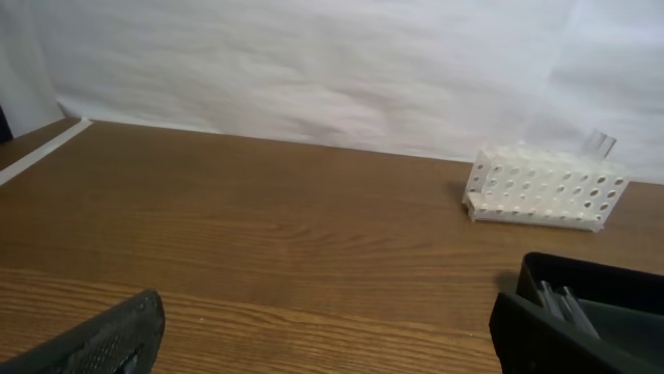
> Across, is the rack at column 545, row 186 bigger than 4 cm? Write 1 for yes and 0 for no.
1
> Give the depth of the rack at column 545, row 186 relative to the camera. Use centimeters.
It's 43.2 cm away.
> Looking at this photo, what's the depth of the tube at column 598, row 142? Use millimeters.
504 mm.
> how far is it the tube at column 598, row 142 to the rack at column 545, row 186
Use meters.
The distance is about 0.161 m.
